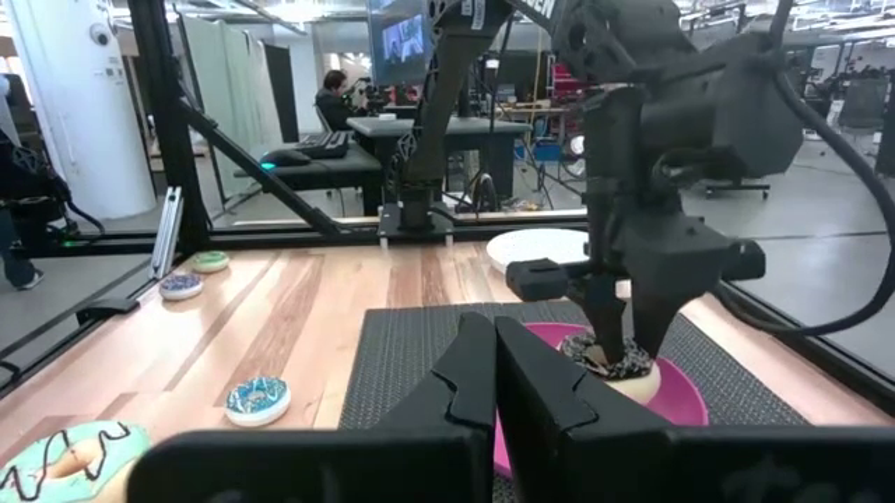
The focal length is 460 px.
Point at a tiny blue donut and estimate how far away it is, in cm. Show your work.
Pixel: (259, 398)
Edges: (227, 402), (288, 402)
Size in pixels = 288 − 227 = 61 px
True size ≈ 4.6 cm
Depth = focal length × true size ÷ size in pixels = 460 × 4.6 ÷ 61 = 34.7 cm
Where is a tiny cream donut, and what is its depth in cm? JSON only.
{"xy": [73, 467], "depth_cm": 27.9}
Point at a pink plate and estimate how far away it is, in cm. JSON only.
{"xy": [678, 404], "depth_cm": 33.3}
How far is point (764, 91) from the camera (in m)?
0.237
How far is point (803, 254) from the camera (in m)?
2.780
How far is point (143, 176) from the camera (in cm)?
296.3
